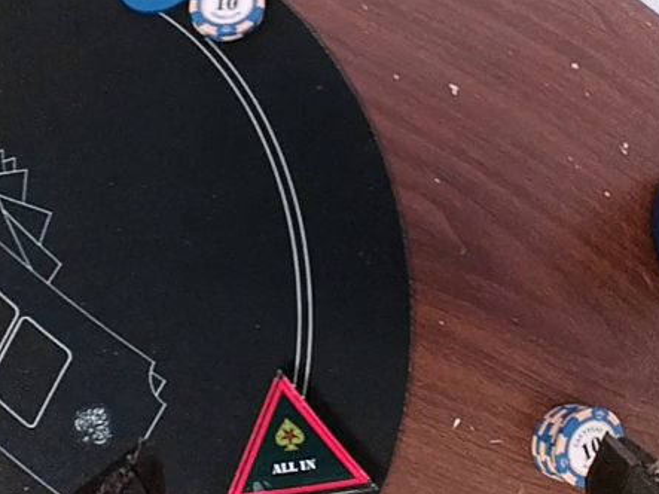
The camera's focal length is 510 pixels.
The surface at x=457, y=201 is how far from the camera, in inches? 9.7
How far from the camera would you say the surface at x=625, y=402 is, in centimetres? 23.4
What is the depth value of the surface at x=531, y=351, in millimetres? 235
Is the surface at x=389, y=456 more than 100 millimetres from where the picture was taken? Yes
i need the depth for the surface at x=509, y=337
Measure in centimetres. 23.6
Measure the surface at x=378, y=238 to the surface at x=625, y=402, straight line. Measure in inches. 6.5
